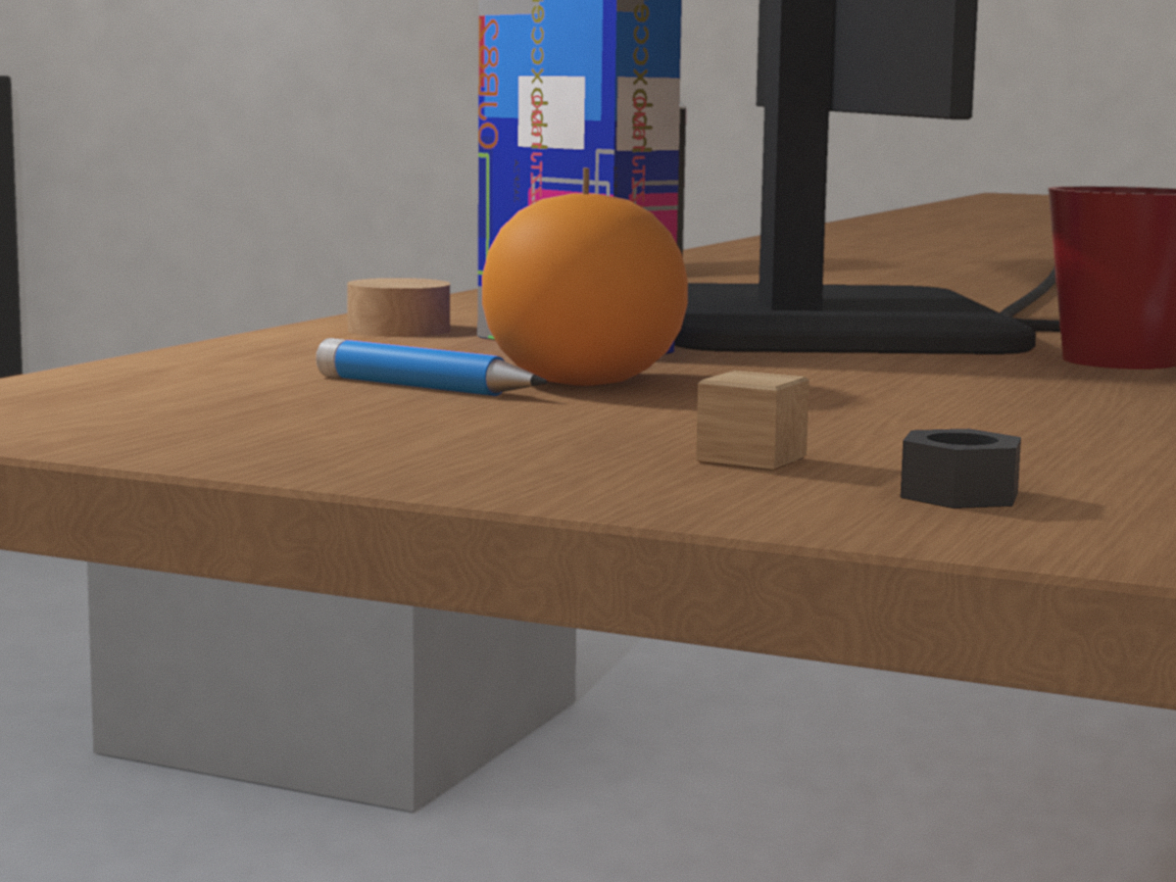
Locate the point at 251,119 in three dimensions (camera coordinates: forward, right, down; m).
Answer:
(3.448, -0.607, -0.581)

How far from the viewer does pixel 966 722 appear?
231.8 centimetres

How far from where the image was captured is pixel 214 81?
3.429m

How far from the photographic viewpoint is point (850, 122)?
140.69 inches

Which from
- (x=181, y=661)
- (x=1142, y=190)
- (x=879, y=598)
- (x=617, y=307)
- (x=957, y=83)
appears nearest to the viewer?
(x=879, y=598)

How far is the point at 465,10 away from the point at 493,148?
8.756ft

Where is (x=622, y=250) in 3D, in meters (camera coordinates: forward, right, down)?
(0.719, 0.013, -0.072)

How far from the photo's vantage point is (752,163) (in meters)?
3.566

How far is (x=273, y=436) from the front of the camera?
636 mm

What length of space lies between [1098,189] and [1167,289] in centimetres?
7.3

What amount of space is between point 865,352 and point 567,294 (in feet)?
0.655

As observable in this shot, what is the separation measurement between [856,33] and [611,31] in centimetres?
12.4

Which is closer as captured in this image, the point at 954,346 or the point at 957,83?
the point at 957,83

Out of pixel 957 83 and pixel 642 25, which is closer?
pixel 957 83

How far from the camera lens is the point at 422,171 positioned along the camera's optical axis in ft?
11.483

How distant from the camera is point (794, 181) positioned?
92.9 centimetres

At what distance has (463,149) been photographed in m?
3.501
